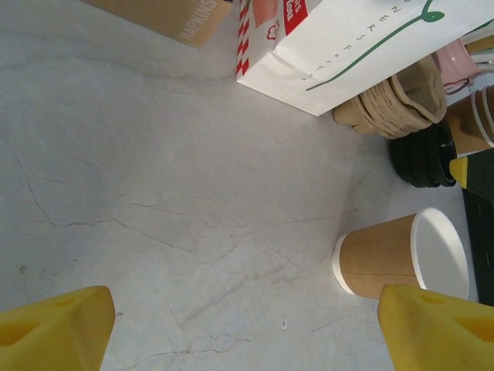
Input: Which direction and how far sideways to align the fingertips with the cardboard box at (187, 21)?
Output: left 0.044m
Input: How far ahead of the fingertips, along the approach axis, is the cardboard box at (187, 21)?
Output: 0.209m
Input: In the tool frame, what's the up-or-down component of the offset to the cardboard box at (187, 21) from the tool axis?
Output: up 0.085m
